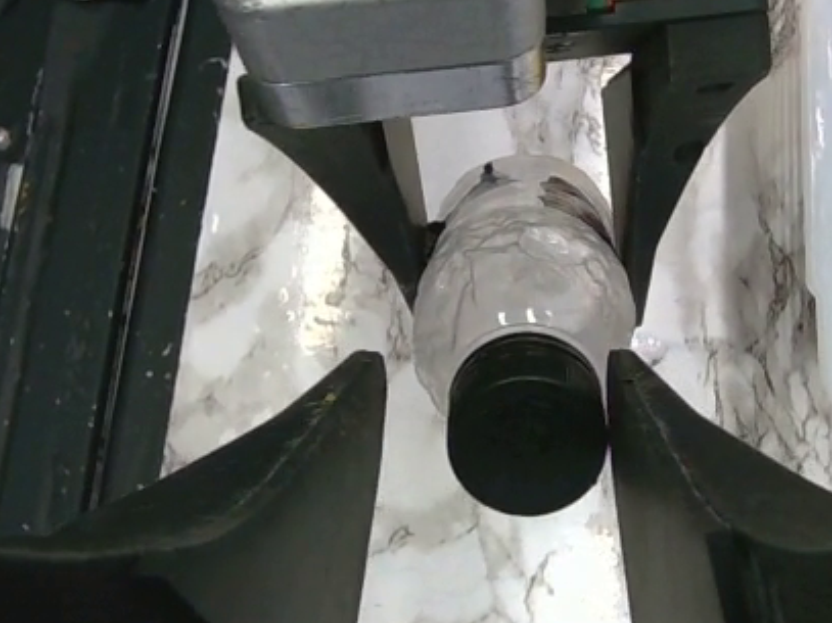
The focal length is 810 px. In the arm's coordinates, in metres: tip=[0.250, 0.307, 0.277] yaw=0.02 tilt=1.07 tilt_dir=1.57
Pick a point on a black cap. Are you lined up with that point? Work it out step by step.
Black cap: pixel (524, 425)
Spot straight below the gripper: (494, 371)
Gap right in the picture ≈ 0.006 m
Gap up in the picture ≈ -0.010 m
Picture right, in the arm's axes = (cos(yaw), sin(yaw)) = (cos(0.02), sin(0.02)) = (1.000, 0.020)
Picture up, in the arm's axes = (-sin(yaw), cos(yaw)) = (-0.020, 1.000)
Move = gap right × picture right + gap up × picture up = 0.006 × (1.000, 0.020) + (-0.010) × (-0.020, 1.000) = (0.006, -0.010) m
New position = tip + move = (0.250, 0.307) + (0.006, -0.010) = (0.256, 0.297) m
Distance to move = √(0.006² + (-0.010)²) = 0.012 m
Lined up (within 0.02 m)? 0.012 < 0.02, so yes
